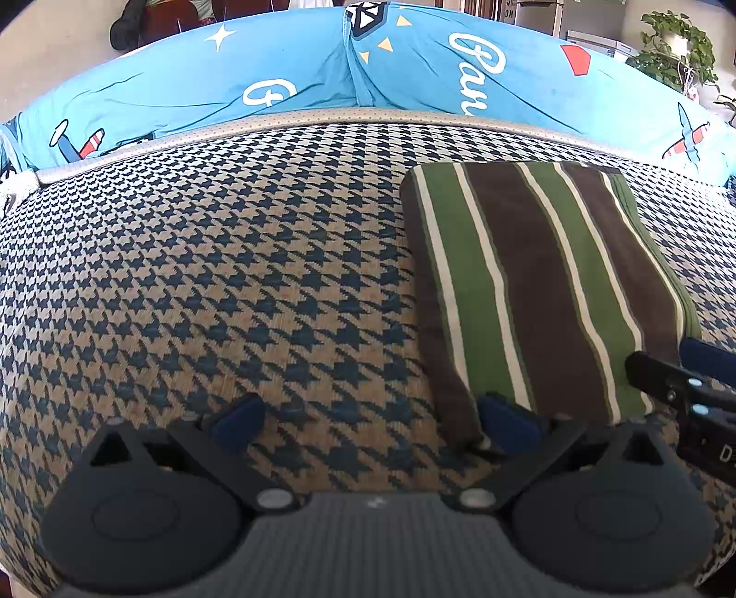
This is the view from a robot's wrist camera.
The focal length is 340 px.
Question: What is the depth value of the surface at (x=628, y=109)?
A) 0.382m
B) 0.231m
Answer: A

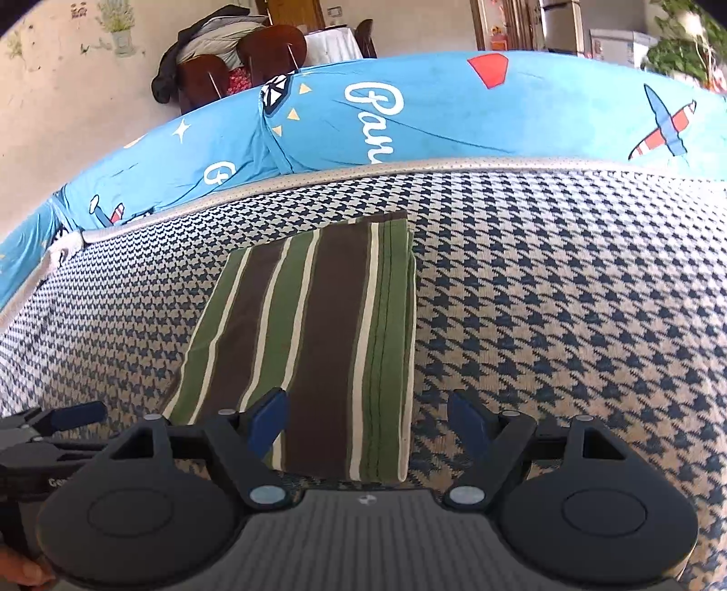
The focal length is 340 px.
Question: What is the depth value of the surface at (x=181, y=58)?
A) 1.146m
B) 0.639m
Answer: A

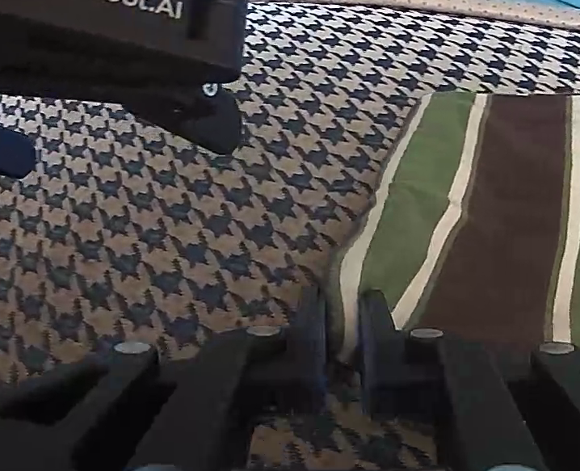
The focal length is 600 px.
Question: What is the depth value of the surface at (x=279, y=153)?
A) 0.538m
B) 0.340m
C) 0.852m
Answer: B

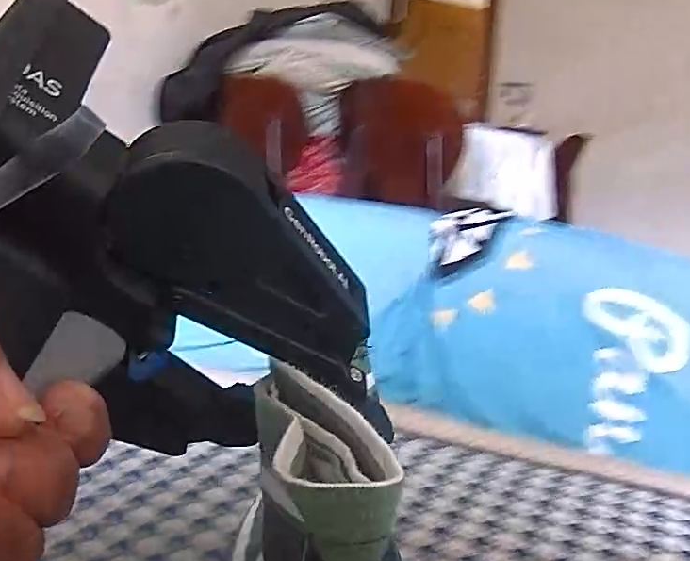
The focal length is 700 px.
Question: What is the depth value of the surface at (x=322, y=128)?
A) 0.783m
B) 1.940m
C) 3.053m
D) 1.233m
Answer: B

